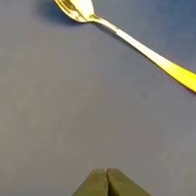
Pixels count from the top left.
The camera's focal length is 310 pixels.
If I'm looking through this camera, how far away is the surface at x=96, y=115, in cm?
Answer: About 23.6 centimetres.
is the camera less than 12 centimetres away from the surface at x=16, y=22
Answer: No
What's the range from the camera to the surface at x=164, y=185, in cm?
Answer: Looks like 23.4 centimetres.
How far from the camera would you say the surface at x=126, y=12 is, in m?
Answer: Roughly 0.285 metres from the viewpoint.
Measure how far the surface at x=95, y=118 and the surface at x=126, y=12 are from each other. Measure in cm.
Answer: I'd say 10.8 centimetres.
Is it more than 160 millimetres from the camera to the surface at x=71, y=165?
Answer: Yes
